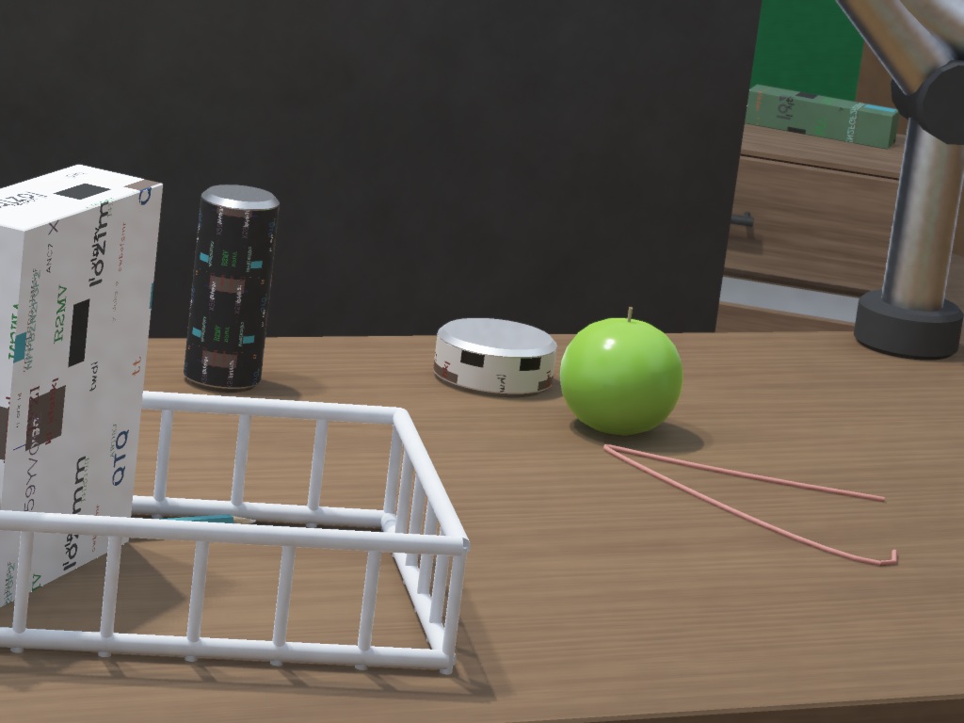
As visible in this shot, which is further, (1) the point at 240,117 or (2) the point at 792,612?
(1) the point at 240,117

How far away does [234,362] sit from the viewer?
2404 millimetres

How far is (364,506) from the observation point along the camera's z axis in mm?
2216

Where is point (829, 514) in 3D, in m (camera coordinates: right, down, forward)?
(0.226, 0.100, 2.312)

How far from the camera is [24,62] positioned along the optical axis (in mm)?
2798

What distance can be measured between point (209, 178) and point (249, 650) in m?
1.018

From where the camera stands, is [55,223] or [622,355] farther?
[622,355]

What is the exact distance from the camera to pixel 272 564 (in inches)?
82.36

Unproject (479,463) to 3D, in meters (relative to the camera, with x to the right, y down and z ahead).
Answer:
(-0.002, 0.067, 2.327)

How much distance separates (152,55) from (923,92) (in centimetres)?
62.4

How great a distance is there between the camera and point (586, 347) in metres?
2.397

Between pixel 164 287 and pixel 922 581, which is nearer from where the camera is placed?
pixel 922 581

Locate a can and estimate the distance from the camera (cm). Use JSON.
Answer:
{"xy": [495, 358], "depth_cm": 246.7}

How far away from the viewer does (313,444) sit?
2.324 meters

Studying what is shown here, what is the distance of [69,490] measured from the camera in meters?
2.014

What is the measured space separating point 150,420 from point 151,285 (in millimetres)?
294

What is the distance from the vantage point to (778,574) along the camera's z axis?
7.162 ft

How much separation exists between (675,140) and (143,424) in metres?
0.872
